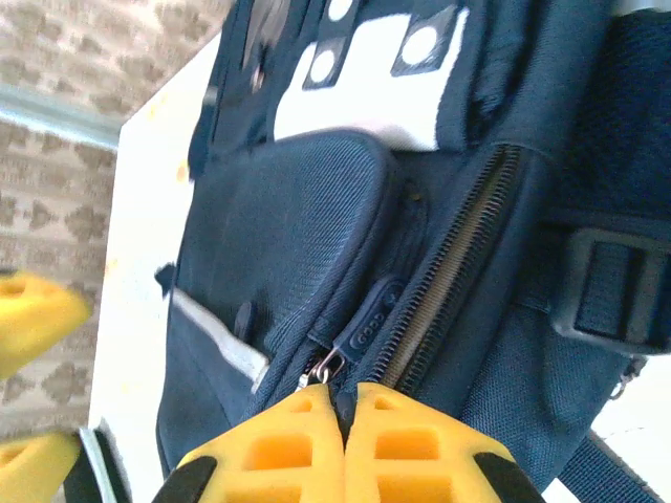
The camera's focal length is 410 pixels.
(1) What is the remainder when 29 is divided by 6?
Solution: The remainder when 29 is divided by 6 is 5.
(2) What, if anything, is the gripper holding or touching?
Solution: The gripper's fingertips appear to be at the metal zipper pull of a dark blue fabric bag.
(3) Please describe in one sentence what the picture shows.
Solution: The picture shows a dark blue fabric bag with zippers, straps and a buckle lying on a white surface, with yellow gripper fingers in the foreground and a patterned surface in the background.
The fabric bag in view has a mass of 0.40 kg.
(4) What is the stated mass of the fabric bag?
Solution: The stated mass of the fabric bag is 0.40 kg.
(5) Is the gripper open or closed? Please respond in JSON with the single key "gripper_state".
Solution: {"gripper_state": "closed"}
(6) What's the distance to the point at 11,222 from the camera position, in m?
Solution: 0.669
